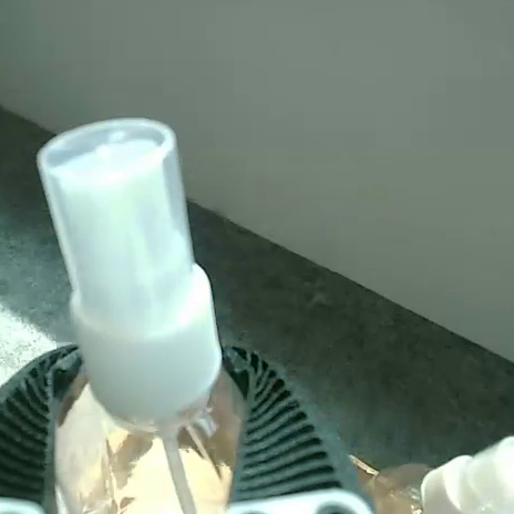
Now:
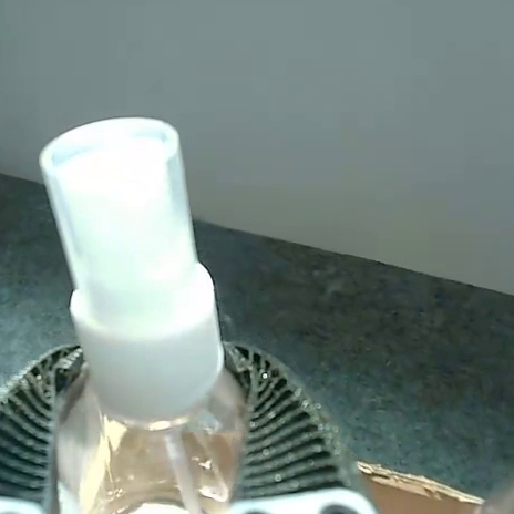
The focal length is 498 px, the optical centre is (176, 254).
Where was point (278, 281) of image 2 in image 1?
[276, 284]
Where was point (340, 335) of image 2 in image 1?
[315, 337]
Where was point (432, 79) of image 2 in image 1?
[430, 162]
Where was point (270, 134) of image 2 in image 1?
[296, 169]
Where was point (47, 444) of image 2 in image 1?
on the gripper
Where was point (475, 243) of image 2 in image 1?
[435, 287]
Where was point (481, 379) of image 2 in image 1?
[410, 391]
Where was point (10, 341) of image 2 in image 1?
[63, 292]
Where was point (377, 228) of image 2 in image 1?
[363, 259]
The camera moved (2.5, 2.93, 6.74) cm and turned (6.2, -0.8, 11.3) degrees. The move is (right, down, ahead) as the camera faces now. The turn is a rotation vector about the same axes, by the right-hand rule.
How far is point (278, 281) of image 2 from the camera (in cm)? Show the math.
In image 1: (276, 284)
Lens distortion: small
Corrected for the turn = (276, 284) rotated by (-6.2, 0.8, -11.3) degrees = (294, 317)
Disparity in y = 317 - 281 = 36 px
Pixels from centre = 317 - 254 = 63 px
Depth = (focal length × move down - pixels from centre × move ahead) / disparity = (498 × 2.93 - 63 × 6.74) / 36 = (1459.14 - 424.62) / 36 = 1034.52 / 36 = 28.7 cm
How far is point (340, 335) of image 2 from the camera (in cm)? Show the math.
In image 1: (315, 337)
Lens distortion: small
Corrected for the turn = (315, 337) rotated by (-6.2, 0.8, -11.3) degrees = (345, 363)
Disparity in y = 363 - 335 = 28 px
Pixels from centre = 363 - 254 = 109 px
Depth = (focal length × move down - pixels from centre × move ahead) / disparity = (498 × 2.93 - 109 × 6.74) / 28 = (1459.14 - 734.66) / 28 = 724.48 / 28 = 25.9 cm
